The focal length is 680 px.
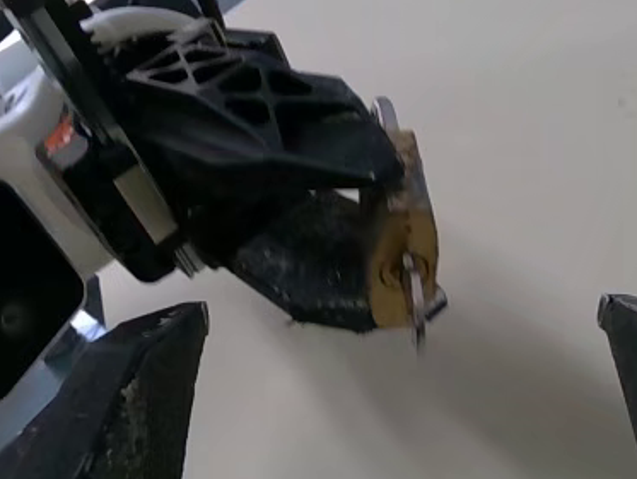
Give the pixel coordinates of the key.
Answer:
(414,317)

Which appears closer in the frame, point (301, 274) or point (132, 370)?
point (132, 370)

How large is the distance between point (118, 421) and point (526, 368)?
7.07 inches

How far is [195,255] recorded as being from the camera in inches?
7.02

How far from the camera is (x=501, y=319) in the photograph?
24.0cm

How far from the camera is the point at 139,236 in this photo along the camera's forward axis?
16.5cm

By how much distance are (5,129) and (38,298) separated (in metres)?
0.041

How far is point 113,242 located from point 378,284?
0.068 meters

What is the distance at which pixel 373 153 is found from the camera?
0.351 ft

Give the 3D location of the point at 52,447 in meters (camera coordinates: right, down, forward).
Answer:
(-0.025, 0.020, 0.063)

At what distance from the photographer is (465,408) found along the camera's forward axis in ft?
0.732

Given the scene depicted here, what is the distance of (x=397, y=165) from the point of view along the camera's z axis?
4.14 inches

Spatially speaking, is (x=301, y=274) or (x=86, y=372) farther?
(x=301, y=274)

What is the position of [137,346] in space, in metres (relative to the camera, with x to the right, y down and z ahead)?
(-0.021, 0.013, 0.079)

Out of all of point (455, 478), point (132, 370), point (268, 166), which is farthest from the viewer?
point (455, 478)

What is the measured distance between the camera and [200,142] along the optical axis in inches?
5.03

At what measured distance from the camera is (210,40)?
0.164 metres

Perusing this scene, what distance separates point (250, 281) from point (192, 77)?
0.211 ft
